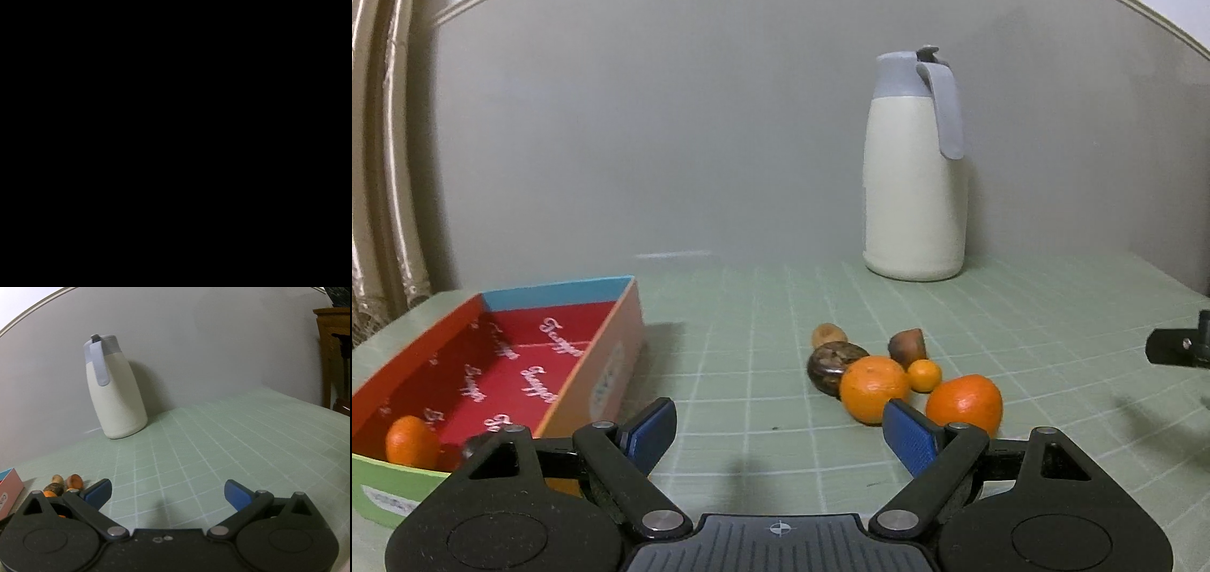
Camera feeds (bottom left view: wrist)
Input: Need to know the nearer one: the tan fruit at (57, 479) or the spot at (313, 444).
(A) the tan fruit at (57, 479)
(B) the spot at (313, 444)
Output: B
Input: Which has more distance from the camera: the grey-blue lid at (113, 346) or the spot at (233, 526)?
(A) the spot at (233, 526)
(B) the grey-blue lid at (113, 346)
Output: B
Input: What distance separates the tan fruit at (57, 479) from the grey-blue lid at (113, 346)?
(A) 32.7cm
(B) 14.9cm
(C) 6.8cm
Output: A
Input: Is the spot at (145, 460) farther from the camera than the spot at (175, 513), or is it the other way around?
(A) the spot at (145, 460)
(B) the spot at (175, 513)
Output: A
